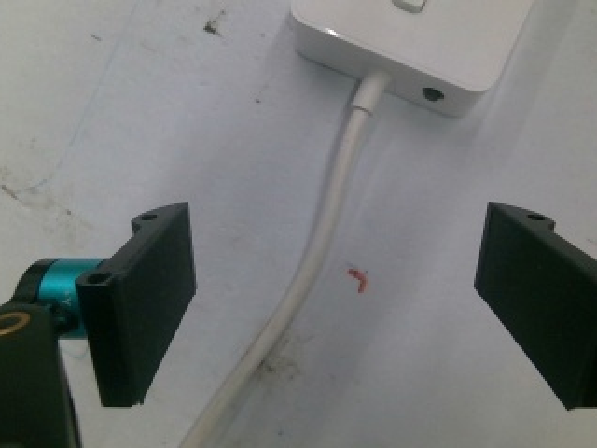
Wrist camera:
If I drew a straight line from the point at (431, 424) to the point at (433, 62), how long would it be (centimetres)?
Approximately 14.8 cm.

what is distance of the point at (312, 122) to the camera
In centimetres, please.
18.5 cm from the camera.

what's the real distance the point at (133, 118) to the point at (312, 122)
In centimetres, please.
Straight line: 8.5 cm.

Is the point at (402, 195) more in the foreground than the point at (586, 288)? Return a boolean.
False

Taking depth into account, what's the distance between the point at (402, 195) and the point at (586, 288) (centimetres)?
11.1 cm or so.

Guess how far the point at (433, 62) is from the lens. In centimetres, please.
Roughly 15.2 cm.

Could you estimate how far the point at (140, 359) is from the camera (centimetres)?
Estimated at 7.8 cm.

